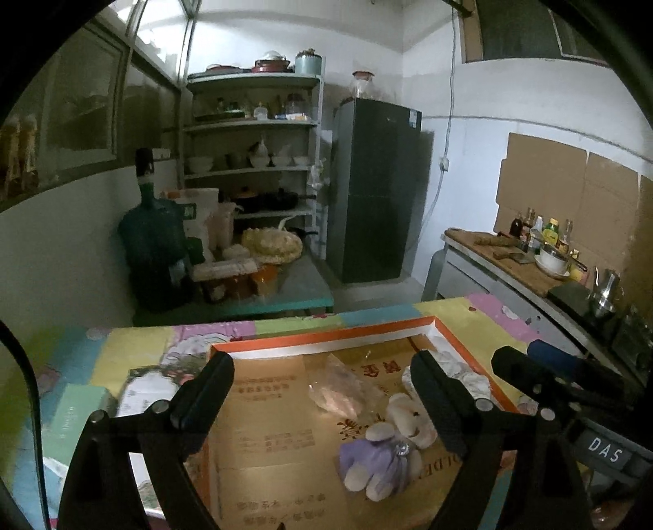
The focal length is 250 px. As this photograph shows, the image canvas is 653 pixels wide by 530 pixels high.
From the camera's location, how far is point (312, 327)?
349 mm

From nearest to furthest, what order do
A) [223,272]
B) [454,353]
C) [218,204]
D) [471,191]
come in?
[454,353] → [223,272] → [218,204] → [471,191]

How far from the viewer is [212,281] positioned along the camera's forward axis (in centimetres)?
85.9

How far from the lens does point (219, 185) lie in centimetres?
173.9

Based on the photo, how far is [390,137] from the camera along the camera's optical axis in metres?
1.516

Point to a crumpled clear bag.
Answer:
(336, 389)

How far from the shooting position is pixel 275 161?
161.7cm

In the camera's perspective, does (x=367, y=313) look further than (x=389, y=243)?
No

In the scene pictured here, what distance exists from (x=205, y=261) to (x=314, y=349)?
1.018 meters

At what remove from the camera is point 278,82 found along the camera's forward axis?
1.415m

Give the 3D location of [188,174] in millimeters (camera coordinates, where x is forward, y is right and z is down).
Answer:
(1460, -960, -780)

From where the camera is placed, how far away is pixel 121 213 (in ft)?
2.223

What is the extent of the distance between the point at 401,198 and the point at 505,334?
1699mm

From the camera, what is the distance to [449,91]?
4.266ft

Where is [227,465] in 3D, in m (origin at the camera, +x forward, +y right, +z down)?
(0.164, -0.084, 0.158)

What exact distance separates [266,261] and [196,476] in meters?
1.043

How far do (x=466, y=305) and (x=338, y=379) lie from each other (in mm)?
322

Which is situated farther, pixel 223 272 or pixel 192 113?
pixel 192 113
